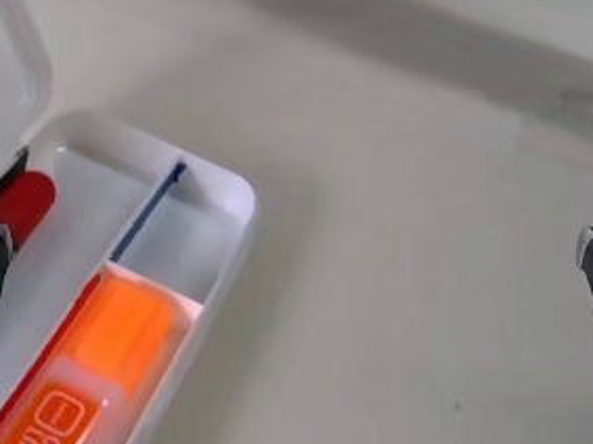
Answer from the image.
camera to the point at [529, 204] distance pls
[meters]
Estimated at 0.380 meters.
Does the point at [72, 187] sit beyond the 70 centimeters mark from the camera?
no
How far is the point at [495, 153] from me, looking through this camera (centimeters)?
Estimated at 39.7 centimeters.
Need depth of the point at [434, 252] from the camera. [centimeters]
It's roughly 34.0 centimeters from the lens.
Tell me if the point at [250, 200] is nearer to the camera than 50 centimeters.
yes
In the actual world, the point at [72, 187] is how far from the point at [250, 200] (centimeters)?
approx 6.6 centimeters
